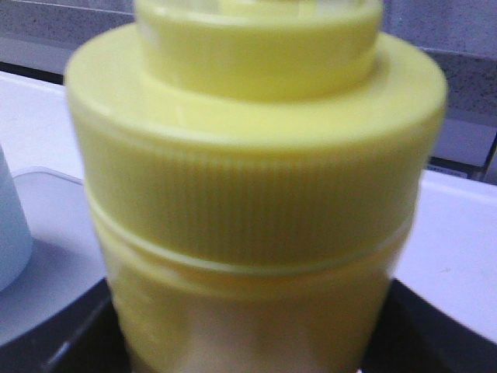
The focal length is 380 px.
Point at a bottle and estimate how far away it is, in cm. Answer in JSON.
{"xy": [258, 134], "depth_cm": 5.4}
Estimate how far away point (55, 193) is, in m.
0.25
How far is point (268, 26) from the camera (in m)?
0.06
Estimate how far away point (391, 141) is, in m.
0.07
